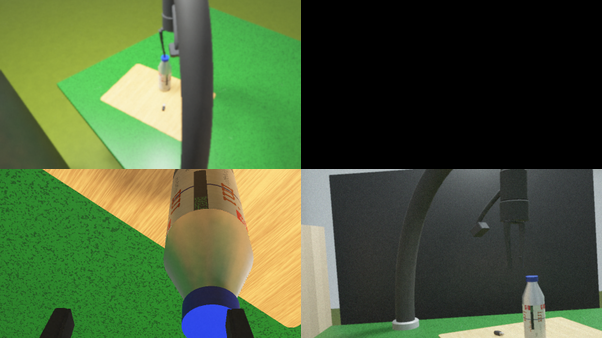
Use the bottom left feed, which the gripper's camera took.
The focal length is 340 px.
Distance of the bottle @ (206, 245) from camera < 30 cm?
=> Yes
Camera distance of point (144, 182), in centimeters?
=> Around 31.6 cm
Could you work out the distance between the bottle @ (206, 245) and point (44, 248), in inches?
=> Around 9.3 in
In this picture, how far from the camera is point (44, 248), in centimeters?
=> Around 37.7 cm
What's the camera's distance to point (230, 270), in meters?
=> Around 0.184 m
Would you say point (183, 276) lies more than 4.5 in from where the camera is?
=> Yes
